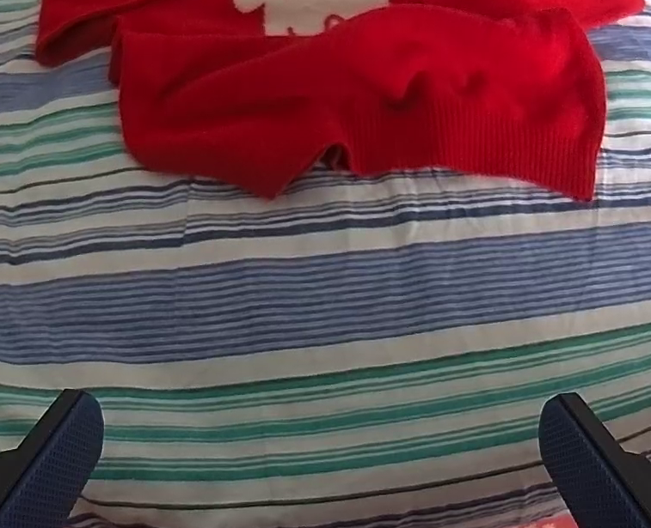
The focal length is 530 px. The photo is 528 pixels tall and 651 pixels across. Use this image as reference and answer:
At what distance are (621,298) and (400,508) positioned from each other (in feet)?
0.557

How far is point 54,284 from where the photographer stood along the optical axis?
0.280m

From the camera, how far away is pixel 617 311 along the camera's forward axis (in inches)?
10.54

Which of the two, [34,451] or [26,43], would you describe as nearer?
[34,451]

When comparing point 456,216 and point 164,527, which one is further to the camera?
point 456,216

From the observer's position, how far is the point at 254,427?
24.8 centimetres

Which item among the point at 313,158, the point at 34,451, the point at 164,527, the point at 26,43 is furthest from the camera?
the point at 26,43

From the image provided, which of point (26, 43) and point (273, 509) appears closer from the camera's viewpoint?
point (273, 509)

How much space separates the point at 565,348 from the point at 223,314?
183 millimetres

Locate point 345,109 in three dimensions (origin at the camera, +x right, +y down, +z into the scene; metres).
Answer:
(0.012, -0.096, 0.321)

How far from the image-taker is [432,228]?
294mm

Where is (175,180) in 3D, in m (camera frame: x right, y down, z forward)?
(-0.092, -0.051, 0.313)

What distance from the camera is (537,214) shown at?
298 mm

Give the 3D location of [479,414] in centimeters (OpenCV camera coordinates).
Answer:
(7.6, 7.4, 24.7)

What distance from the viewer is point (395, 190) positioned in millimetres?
306

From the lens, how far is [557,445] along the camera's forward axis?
105 millimetres

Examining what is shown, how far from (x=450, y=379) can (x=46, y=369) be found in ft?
0.699

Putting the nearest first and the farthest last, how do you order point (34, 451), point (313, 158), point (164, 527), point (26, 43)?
point (34, 451) < point (164, 527) < point (313, 158) < point (26, 43)

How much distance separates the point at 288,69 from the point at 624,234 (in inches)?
9.27

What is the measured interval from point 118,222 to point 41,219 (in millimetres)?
56

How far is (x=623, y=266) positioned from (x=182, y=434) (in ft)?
0.860

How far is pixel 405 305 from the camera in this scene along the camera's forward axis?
0.274m

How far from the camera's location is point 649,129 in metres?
0.328
